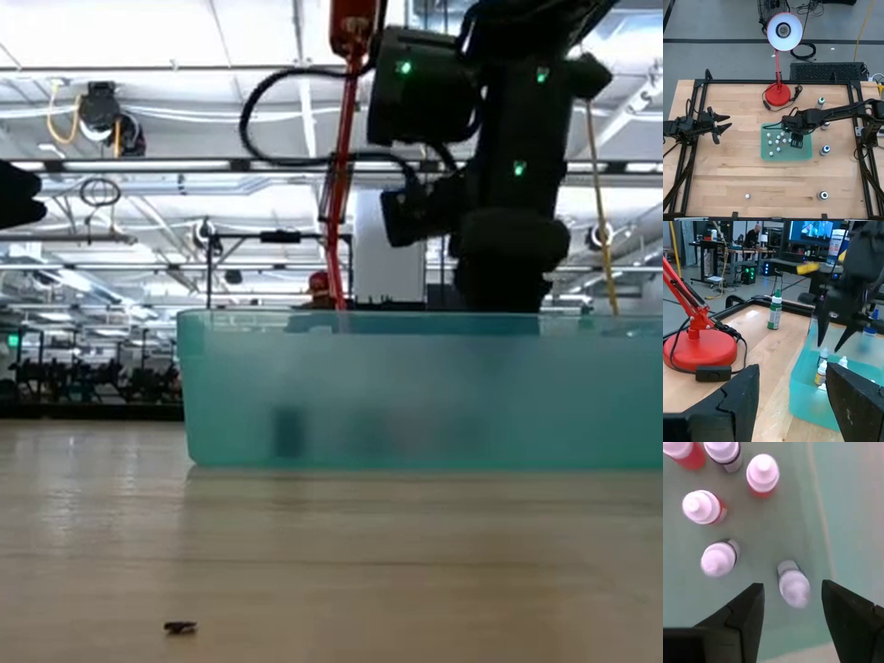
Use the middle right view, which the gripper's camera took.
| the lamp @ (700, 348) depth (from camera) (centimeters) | 39.8 |
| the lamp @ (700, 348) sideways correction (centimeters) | left by 15.6 |
